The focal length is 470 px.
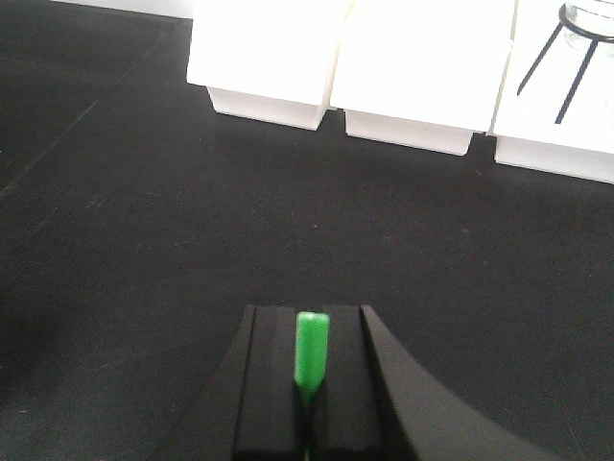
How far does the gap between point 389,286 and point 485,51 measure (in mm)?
240

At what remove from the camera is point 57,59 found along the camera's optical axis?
664 millimetres

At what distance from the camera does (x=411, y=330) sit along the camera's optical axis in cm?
37.0

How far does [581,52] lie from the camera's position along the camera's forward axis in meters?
0.433

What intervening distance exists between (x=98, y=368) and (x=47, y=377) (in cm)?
3.7

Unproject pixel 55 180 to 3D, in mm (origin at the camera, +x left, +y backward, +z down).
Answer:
(266, -498, -37)

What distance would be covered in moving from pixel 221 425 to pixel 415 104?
427 millimetres

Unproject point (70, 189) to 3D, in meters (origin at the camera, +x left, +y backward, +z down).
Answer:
(0.245, -0.488, -0.027)

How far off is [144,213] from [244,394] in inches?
16.14

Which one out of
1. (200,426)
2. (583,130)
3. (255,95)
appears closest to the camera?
(200,426)

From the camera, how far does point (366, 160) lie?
1.649ft

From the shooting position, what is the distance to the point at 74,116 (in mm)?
572

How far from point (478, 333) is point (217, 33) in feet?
1.300

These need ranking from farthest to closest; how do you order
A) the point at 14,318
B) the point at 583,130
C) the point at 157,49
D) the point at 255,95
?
the point at 157,49, the point at 255,95, the point at 583,130, the point at 14,318

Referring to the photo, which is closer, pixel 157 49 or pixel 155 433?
pixel 155 433

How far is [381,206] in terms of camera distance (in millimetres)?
459

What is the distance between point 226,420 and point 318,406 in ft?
0.058

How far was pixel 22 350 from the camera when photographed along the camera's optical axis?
1.216ft

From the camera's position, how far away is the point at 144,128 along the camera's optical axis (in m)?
0.553

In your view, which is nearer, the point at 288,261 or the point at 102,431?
the point at 102,431

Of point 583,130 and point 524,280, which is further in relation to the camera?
point 583,130

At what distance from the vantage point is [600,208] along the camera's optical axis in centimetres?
45.0

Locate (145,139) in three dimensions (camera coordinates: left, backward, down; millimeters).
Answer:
(186, -538, -86)
